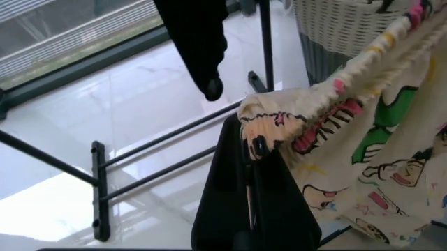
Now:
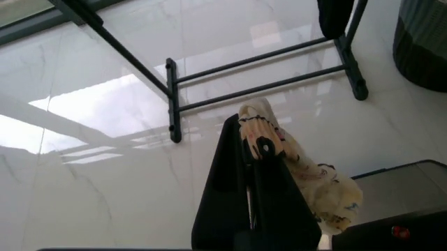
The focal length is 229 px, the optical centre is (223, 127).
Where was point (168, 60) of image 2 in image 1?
[94, 143]
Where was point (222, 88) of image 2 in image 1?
[156, 164]
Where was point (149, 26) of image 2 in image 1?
[77, 111]
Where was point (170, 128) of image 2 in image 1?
[94, 224]
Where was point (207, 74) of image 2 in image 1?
[138, 151]
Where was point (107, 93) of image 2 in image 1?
[19, 192]
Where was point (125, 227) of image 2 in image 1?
out of view
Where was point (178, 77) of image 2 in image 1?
[106, 160]
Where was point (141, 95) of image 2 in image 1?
[63, 188]
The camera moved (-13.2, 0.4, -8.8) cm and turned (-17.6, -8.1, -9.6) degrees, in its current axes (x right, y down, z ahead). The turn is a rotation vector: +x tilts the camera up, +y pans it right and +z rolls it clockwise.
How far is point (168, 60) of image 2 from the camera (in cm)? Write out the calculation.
In image 1: (94, 143)
Lens distortion: small
With the camera's turn undone = (94, 143) rotated by (17.6, 8.1, 9.6) degrees = (135, 54)
Parallax in x = 135 - 168 = -33 px
Pixels from centre = 135 - 223 = -88 px
Depth = (focal length * move right - pixels from centre * move ahead) / parallax = (229 * (-13.2) - (-88) * (-8.8)) / (-33) = (-3022.8 - 774.4) / (-33) = -3797.2 / (-33) = 115.1 cm
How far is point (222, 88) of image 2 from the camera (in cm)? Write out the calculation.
In image 1: (156, 164)
Lens distortion: small
With the camera's turn undone = (156, 164) rotated by (17.6, 8.1, 9.6) degrees = (191, 84)
Parallax in x = 191 - 222 = -31 px
Pixels from centre = 191 - 223 = -32 px
Depth = (focal length * move right - pixels from centre * move ahead) / parallax = (229 * (-13.2) - (-32) * (-8.8)) / (-31) = (-3022.8 - 281.6) / (-31) = -3304.4 / (-31) = 106.6 cm
